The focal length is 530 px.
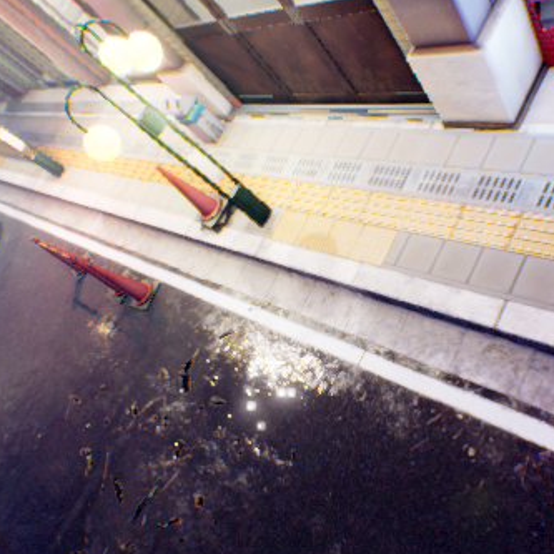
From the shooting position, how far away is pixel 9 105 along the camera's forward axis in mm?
14585

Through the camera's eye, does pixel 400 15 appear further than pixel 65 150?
No

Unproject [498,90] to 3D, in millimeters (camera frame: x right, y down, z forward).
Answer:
(1708, -1415, 4003)

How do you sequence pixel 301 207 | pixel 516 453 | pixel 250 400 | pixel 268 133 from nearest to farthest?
1. pixel 516 453
2. pixel 250 400
3. pixel 301 207
4. pixel 268 133

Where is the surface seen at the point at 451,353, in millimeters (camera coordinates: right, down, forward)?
(1362, 597, 3965)

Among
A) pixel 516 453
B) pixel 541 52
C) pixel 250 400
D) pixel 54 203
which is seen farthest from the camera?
pixel 54 203

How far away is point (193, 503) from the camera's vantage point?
16.2 ft

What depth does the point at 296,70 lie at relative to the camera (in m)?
5.76

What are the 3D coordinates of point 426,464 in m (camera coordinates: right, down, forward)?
(1.10, 1.37, 3.70)

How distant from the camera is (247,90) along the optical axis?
22.2ft

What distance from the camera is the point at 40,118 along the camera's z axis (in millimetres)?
12542

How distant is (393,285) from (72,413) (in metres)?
4.60

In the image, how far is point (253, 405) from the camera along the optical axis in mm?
5018

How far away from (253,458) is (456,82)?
3598 mm

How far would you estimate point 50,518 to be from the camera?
6160mm

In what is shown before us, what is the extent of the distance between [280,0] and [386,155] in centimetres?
164

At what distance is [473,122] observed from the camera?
451 cm

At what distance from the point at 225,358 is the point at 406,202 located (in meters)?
2.43

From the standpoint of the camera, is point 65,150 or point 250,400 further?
point 65,150

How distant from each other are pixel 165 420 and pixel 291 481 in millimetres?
1874

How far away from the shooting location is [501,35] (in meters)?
3.87

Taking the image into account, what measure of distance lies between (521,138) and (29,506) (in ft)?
21.9

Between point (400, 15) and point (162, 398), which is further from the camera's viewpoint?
point (162, 398)
